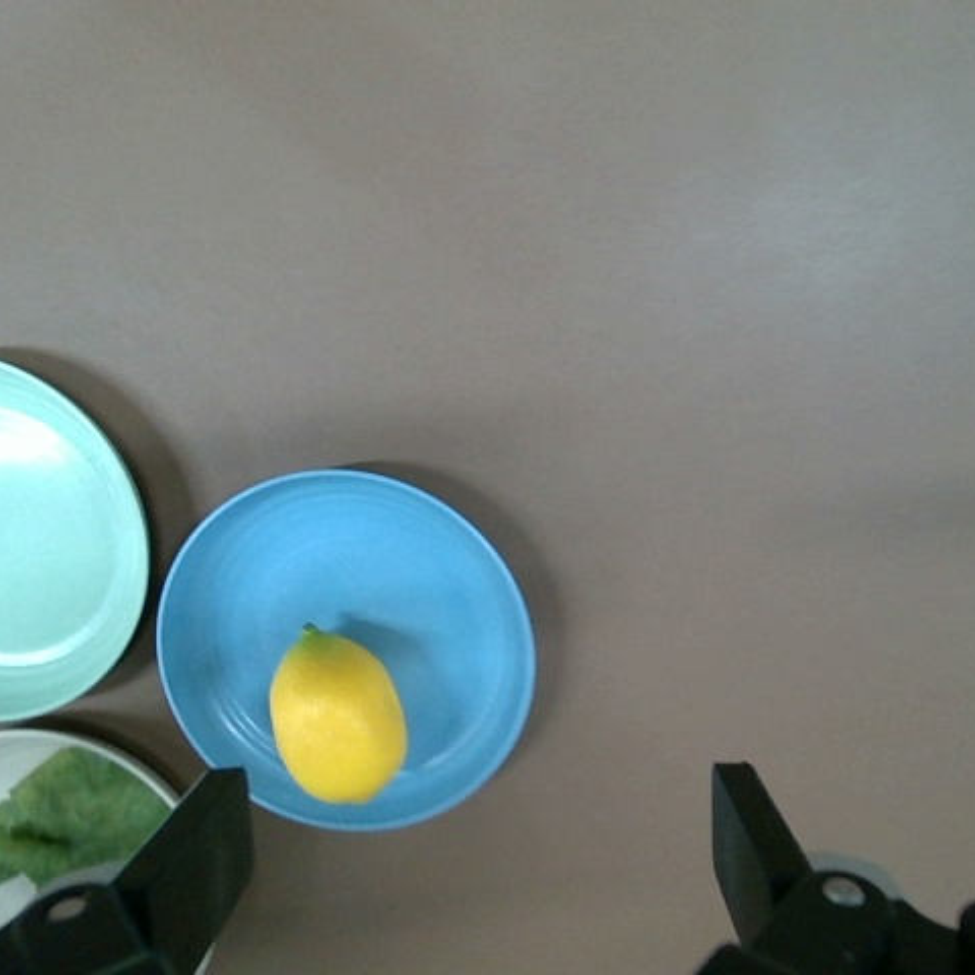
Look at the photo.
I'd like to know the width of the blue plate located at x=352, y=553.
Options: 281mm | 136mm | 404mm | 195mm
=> 195mm
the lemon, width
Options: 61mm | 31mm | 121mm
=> 61mm
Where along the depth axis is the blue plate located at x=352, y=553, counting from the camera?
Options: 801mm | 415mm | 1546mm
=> 415mm
